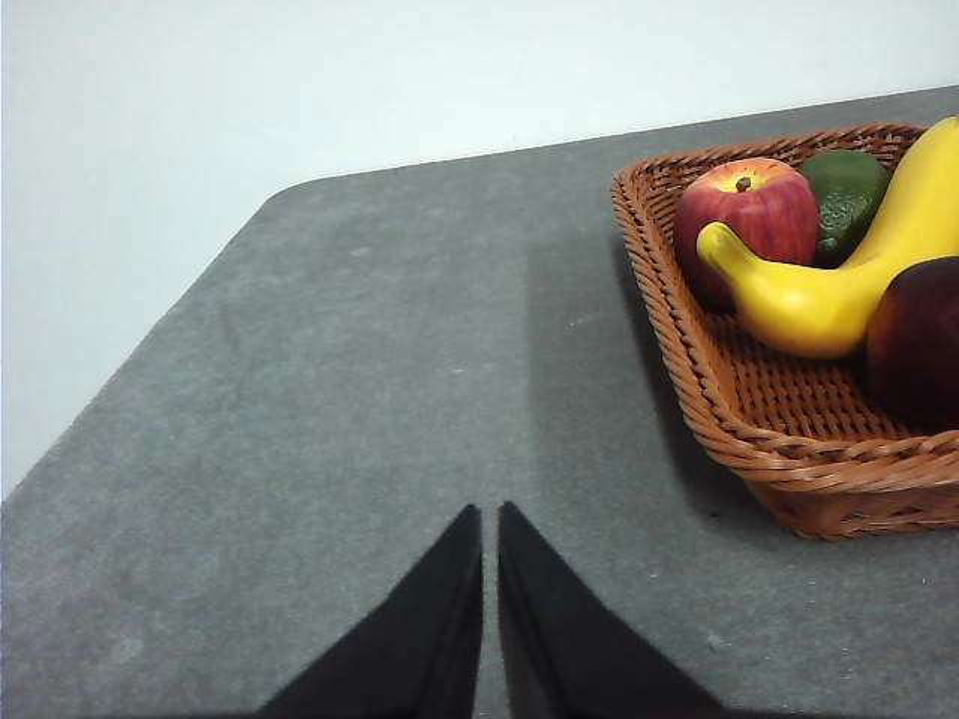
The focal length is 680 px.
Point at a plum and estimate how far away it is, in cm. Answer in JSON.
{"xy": [917, 342], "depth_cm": 24.3}
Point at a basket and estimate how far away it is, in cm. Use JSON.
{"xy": [779, 451], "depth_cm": 20.4}
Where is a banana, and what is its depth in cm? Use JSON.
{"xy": [839, 270], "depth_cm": 29.7}
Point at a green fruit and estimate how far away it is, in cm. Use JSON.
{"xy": [842, 196], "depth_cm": 35.0}
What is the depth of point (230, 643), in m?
0.25
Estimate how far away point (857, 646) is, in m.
0.21
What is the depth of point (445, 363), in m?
0.39
